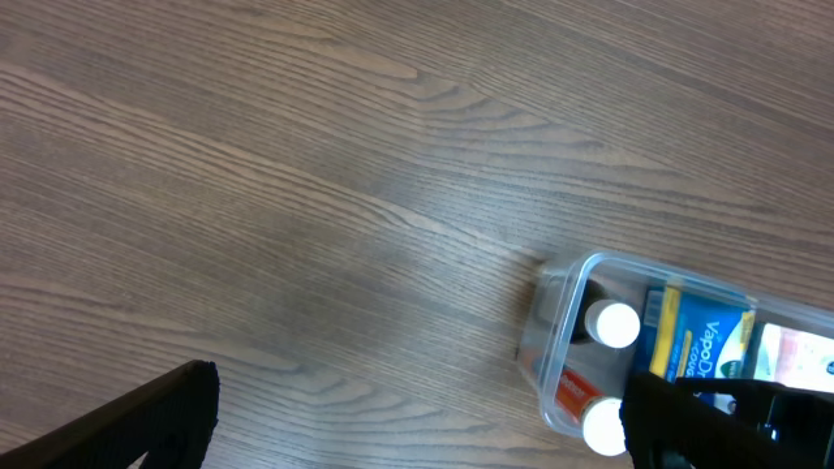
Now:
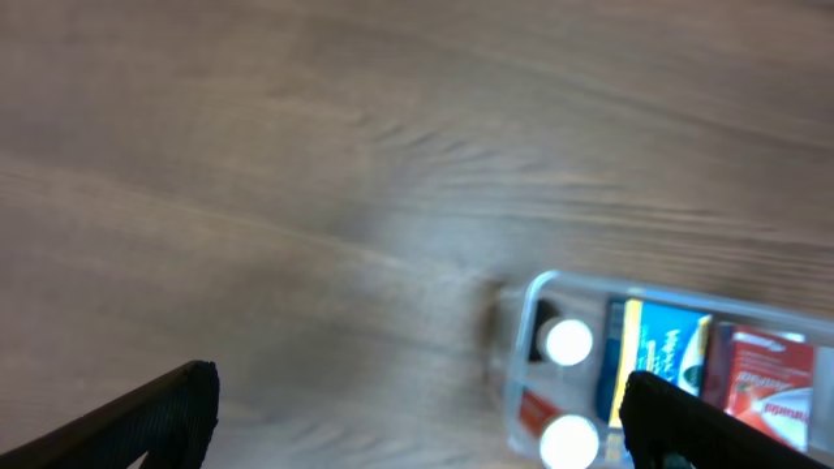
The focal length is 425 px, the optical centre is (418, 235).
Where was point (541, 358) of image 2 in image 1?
[584, 339]
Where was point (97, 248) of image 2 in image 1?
[142, 183]
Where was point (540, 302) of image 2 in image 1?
[586, 284]
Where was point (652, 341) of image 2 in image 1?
[689, 332]
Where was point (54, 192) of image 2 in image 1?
[103, 122]
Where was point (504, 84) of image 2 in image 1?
[569, 53]
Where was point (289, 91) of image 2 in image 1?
[346, 40]
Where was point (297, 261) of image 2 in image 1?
[340, 216]
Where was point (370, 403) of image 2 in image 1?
[400, 364]
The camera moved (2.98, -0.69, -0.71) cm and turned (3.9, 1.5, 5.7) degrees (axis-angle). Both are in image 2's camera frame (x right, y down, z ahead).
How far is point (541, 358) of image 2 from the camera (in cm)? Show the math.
In image 1: (584, 339)
Lens distortion: small
Without the rotation = (584, 339) rotated by (-3.9, -1.5, -5.7) degrees = (585, 352)
Disparity in x = 585 − 541 = 44 px
Pixels from centre = 585 − 418 = 167 px
Depth = (focal length × move right − pixels from centre × move ahead) ÷ disparity = (425 × 2.98 − 167 × (-0.71)) ÷ 44 = (1266.5 − (-118.57)) ÷ 44 = 1385.07 ÷ 44 = 31.5 cm
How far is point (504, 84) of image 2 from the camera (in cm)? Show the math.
In image 1: (569, 53)
Lens distortion: small
Without the rotation = (569, 53) rotated by (-3.9, -1.5, -5.7) degrees = (536, 75)
Disparity in x = 536 − 504 = 32 px
Pixels from centre = 536 − 418 = 118 px
Depth = (focal length × move right − pixels from centre × move ahead) ÷ disparity = (425 × 2.98 − 118 × (-0.71)) ÷ 32 = (1266.5 − (-83.78)) ÷ 32 = 1350.28 ÷ 32 = 42.2 cm
